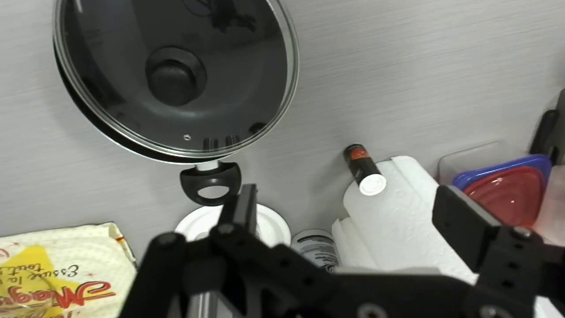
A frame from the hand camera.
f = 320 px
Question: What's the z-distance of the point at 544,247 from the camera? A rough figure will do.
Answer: 115 millimetres

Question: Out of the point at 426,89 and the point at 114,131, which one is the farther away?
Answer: the point at 426,89

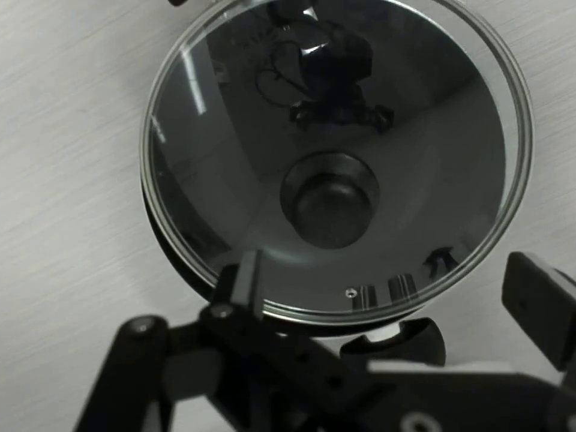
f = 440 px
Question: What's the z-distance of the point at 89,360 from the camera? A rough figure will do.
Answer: 491 millimetres

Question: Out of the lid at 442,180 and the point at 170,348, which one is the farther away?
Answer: the lid at 442,180

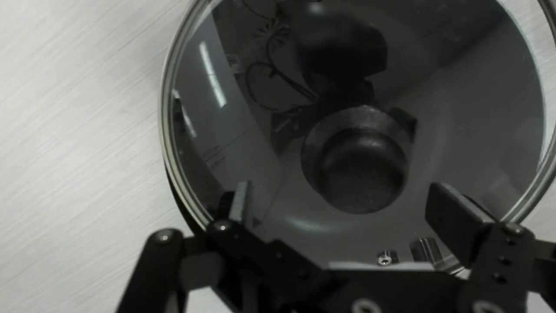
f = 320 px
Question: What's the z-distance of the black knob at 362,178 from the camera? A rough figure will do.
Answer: 152 millimetres

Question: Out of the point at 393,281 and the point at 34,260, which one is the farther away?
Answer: the point at 34,260

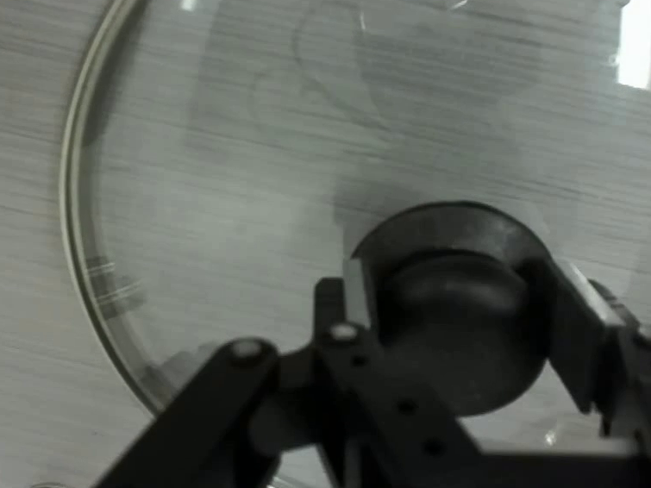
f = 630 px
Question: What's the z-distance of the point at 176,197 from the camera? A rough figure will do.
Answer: 213 millimetres

